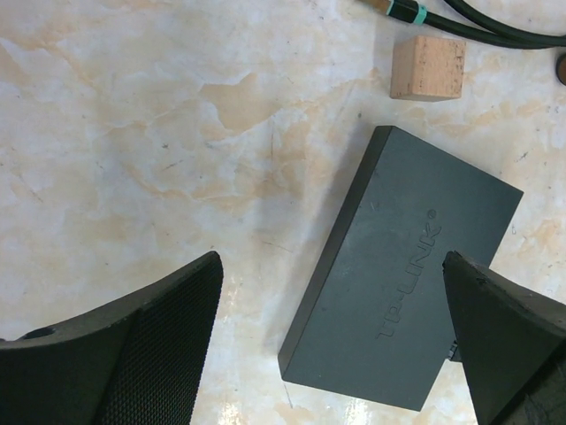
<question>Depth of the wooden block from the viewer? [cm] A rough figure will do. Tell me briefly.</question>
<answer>Maybe 20 centimeters.</answer>
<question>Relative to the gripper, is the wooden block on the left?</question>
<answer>no</answer>
